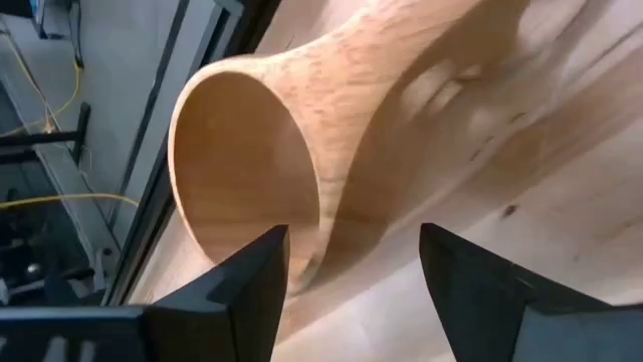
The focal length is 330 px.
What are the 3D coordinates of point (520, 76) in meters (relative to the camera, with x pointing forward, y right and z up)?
(0.116, 0.069, 0.038)

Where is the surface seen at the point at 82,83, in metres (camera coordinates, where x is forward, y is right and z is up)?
(2.628, -1.991, 0.799)

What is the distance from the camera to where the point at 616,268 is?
0.363ft

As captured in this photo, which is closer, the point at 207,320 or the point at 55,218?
the point at 207,320

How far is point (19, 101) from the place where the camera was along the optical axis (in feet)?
10.65

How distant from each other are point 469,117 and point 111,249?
368.6 centimetres

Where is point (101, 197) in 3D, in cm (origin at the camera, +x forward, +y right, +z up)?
(293.4, -204.6, -13.7)

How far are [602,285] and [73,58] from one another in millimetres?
3469

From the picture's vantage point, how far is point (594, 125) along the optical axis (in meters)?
0.11

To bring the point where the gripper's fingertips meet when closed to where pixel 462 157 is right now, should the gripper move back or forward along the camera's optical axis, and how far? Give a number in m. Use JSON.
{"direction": "forward", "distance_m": 0.024}

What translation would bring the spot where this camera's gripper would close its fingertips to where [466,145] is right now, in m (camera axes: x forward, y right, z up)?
(0.022, 0.045, 0.033)

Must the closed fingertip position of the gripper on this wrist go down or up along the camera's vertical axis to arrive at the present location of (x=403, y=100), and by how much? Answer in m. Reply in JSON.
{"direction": "up", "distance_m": 0.041}

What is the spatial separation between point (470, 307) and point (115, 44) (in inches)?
106.91

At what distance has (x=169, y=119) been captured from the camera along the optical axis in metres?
1.95

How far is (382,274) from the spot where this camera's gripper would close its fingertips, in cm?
6.9

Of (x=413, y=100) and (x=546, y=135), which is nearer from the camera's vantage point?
(x=413, y=100)

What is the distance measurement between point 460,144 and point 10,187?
195.09 inches

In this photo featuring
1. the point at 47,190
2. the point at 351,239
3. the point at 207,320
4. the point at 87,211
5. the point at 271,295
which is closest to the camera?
the point at 207,320

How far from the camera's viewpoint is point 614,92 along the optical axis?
4.00 inches

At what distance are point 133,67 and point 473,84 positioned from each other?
8.038 ft

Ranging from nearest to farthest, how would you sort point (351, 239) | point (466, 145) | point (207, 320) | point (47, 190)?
point (207, 320) → point (351, 239) → point (466, 145) → point (47, 190)

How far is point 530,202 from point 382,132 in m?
0.07

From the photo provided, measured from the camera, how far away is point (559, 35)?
0.11 metres

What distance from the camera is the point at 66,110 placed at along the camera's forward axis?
2964 mm

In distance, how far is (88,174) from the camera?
3005mm

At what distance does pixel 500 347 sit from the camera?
65 millimetres
